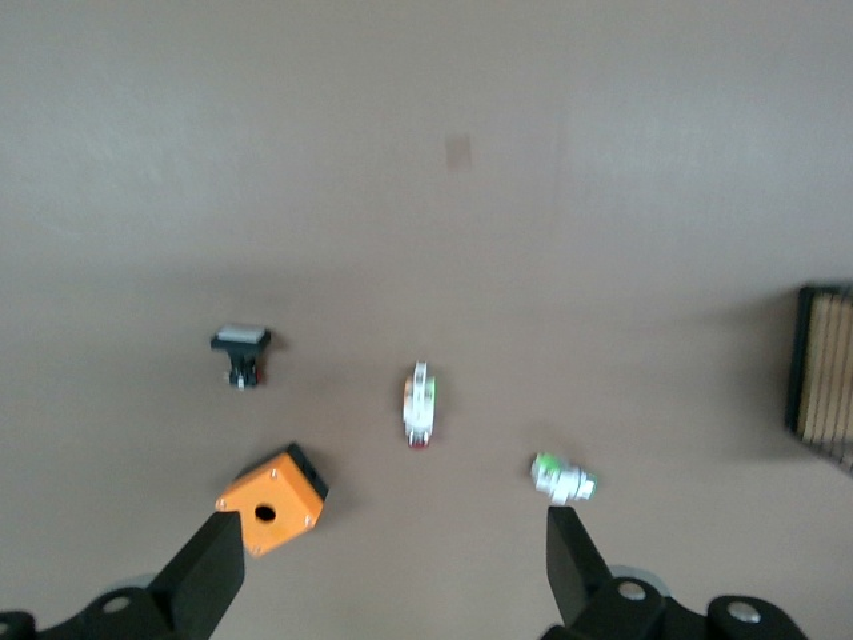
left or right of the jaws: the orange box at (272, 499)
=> Left, I think.
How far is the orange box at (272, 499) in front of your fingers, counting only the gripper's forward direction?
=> Around 328 millimeters to go.
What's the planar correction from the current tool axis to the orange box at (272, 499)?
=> You'd move 145 millimeters left and 137 millimeters down.
